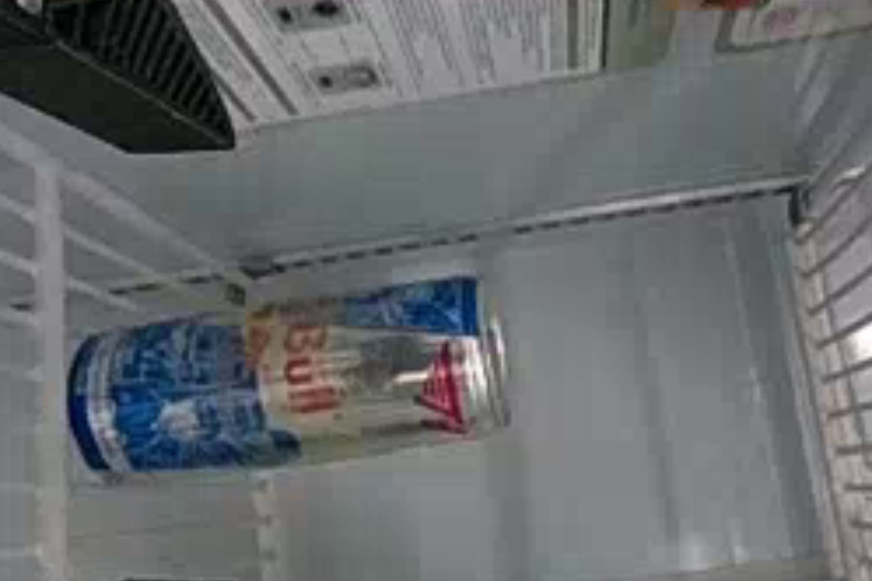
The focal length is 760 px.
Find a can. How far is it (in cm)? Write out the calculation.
Location: (369, 365)
Opposite edges: (72, 416), (501, 348)
Apparent span = sqrt((501 - 72)^2 + (416 - 348)^2) = 434 px
Actual span: about 13.1 cm
Depth = focal length * actual span / apparent span = 760 * 13.1 / 434 = 22.9 cm
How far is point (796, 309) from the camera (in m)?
0.372
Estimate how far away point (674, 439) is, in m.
0.384
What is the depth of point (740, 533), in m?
0.376
